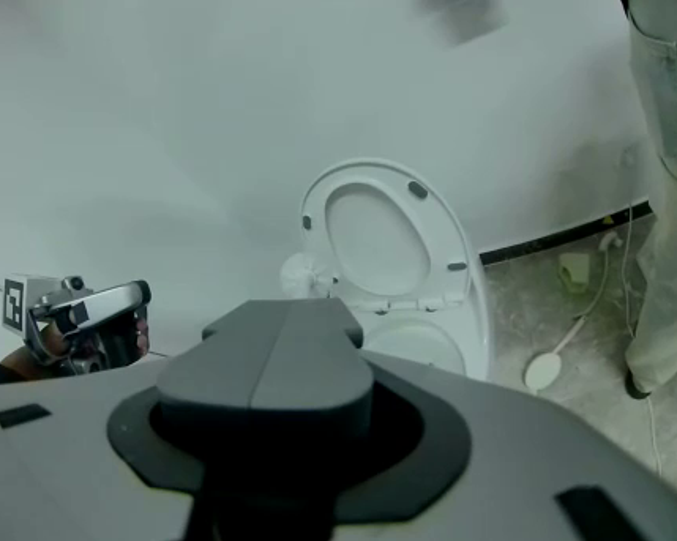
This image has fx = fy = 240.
<question>Can you see whether the spot at pixel (507, 311) or the spot at pixel (433, 349) is farther from the camera? Answer in JSON.</question>
<answer>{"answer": "spot at pixel (507, 311)"}</answer>
<question>Can you see whether the spot at pixel (489, 257) or the spot at pixel (101, 130) is farther from the camera? Answer in JSON.</question>
<answer>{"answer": "spot at pixel (489, 257)"}</answer>
<question>Can you see whether the spot at pixel (251, 242) or the spot at pixel (472, 167) is farther from the camera? Answer in JSON.</question>
<answer>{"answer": "spot at pixel (251, 242)"}</answer>
<question>How far into the scene is the spot at pixel (289, 85), counting from the camera? In mm, please. Roughly is fine. Answer in JSON.</question>
<answer>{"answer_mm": 547}</answer>
<question>how far is the spot at pixel (251, 242) from the spot at pixel (289, 85) in real life
In mm, please. Roughly is fine. Answer in JSON.</question>
<answer>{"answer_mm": 691}</answer>
